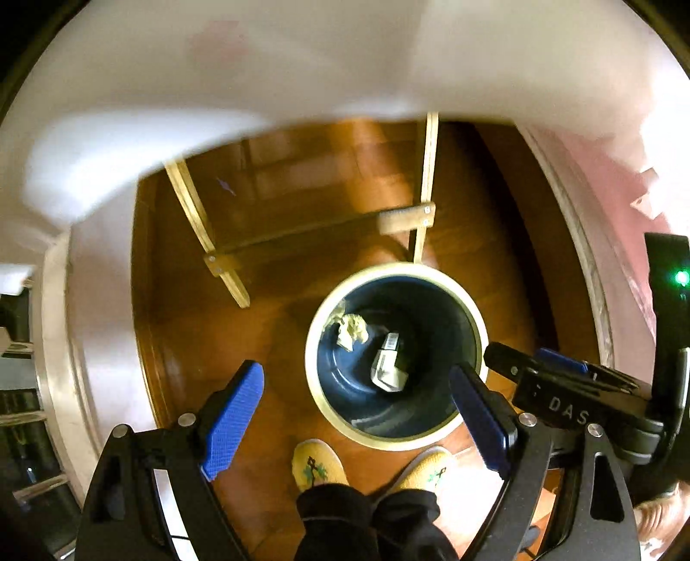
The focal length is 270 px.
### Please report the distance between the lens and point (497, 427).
approximately 2.6 in

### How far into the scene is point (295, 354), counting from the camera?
approximately 21.7 in

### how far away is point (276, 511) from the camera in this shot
approximately 19.0 in

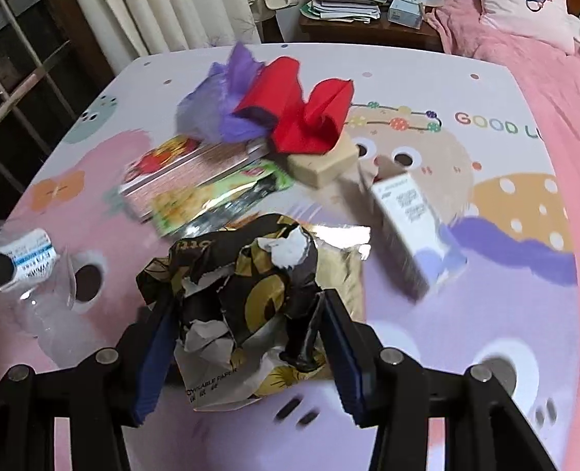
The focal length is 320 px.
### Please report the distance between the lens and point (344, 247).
approximately 10.2 in

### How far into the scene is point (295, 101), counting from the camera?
approximately 11.9 in

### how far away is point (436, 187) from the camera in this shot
approximately 11.5 in

